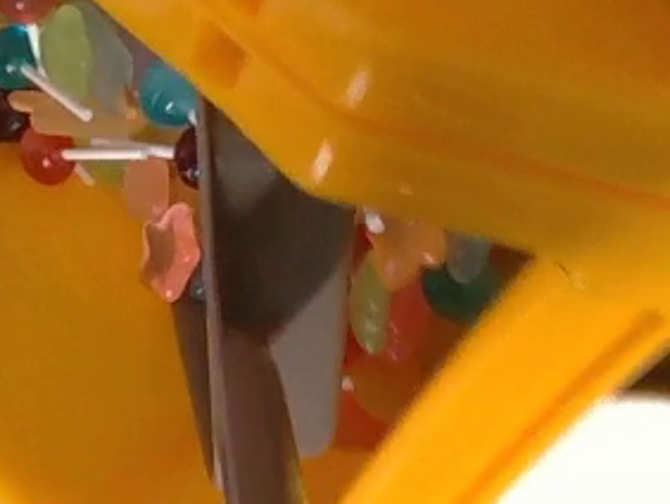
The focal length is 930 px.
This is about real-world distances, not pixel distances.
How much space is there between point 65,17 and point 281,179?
0.102m

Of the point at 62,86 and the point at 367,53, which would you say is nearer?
the point at 367,53

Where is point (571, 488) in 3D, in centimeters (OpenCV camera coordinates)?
(4.9, 4.9, 18.8)

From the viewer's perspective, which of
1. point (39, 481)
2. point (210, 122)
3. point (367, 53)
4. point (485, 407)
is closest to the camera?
point (367, 53)

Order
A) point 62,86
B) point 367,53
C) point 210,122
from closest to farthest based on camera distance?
point 367,53, point 210,122, point 62,86

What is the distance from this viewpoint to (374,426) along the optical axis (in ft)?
0.594

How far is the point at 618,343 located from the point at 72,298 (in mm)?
127

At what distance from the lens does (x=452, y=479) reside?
6.22 inches

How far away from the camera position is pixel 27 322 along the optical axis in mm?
202

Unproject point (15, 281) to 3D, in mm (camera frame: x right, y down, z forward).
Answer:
(-72, 7, 208)

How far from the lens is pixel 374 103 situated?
10.1cm

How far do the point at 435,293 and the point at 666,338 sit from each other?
0.168ft

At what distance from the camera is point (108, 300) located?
0.215 metres

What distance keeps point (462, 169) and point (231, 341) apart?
0.116ft

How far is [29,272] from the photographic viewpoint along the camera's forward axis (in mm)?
211

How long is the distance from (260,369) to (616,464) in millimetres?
98

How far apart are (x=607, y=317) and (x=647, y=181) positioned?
2.5 cm

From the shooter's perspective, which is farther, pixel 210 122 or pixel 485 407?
pixel 485 407

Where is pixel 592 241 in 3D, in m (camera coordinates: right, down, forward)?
(0.032, -0.001, 0.117)

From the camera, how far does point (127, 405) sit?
0.200m

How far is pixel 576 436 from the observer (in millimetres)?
183

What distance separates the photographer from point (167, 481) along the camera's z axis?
0.191m
